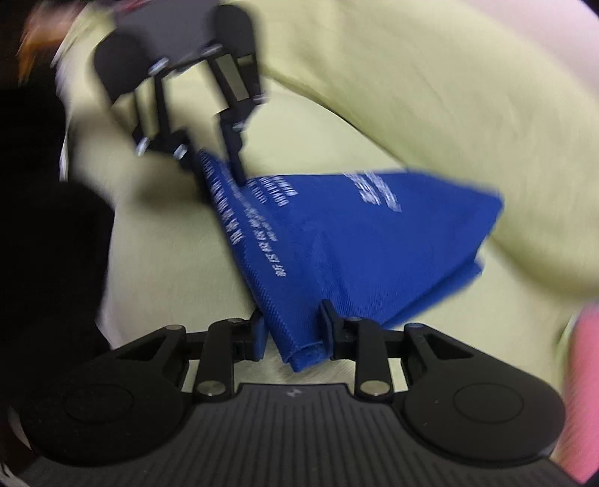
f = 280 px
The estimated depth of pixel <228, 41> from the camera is 0.17 meters.
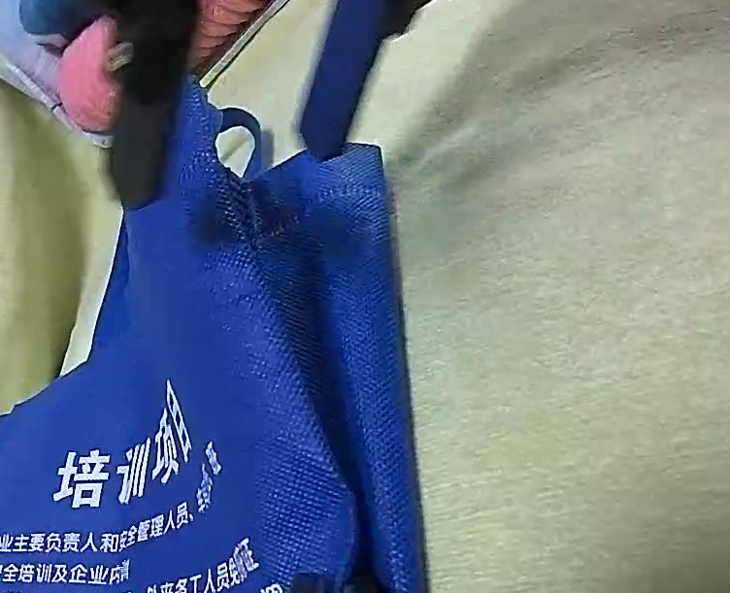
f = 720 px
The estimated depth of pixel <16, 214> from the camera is 0.66 meters.
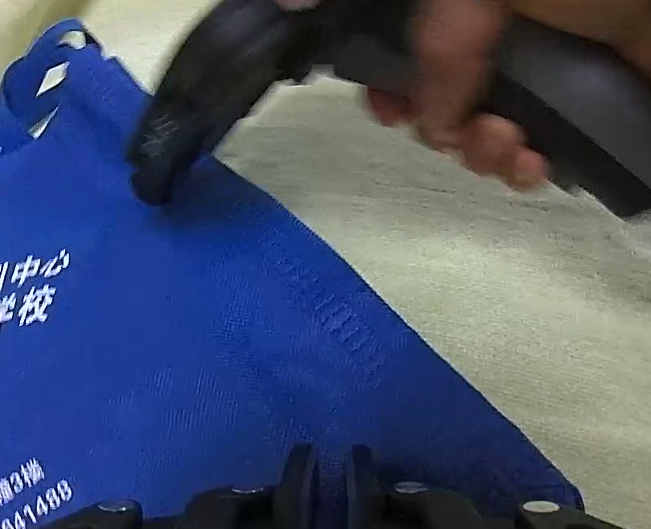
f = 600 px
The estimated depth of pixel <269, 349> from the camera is 0.19 meters.
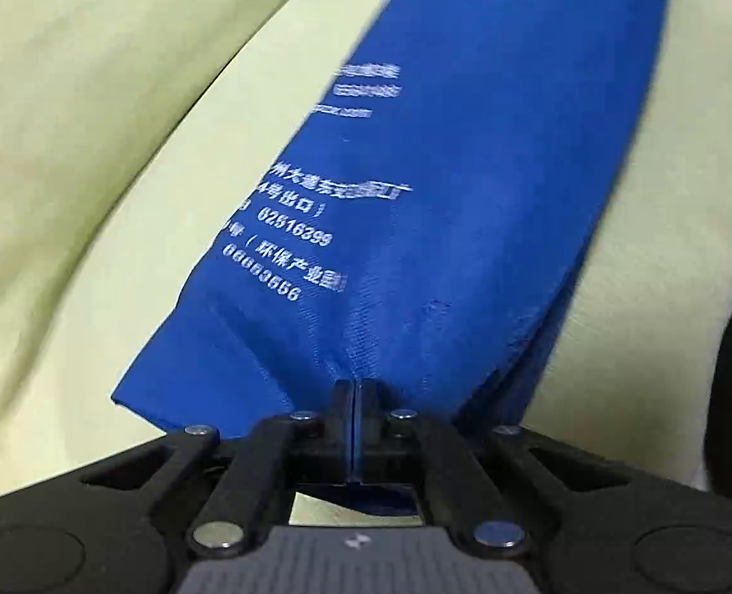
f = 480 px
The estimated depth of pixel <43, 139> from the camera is 0.45 meters.
